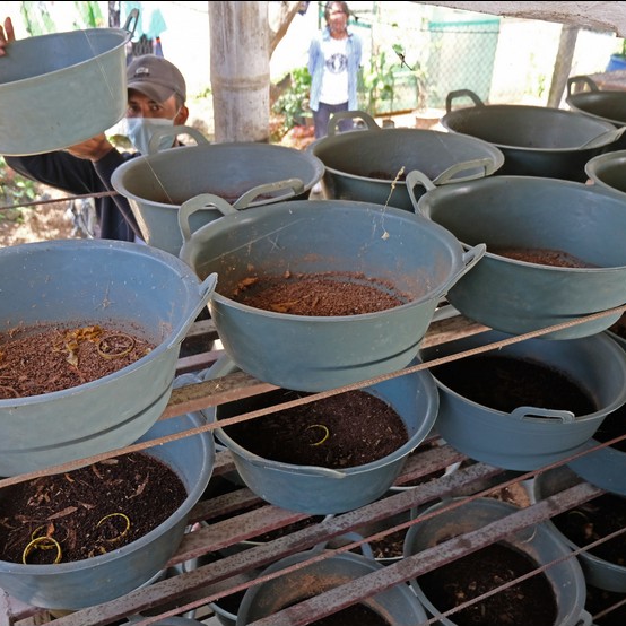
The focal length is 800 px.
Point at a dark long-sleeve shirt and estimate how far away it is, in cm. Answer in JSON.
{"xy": [85, 184], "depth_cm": 248.0}
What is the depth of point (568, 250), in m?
1.765
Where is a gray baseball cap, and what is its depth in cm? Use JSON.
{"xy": [155, 78], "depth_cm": 237.6}
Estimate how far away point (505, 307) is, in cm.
153.0
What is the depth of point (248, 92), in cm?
261.0
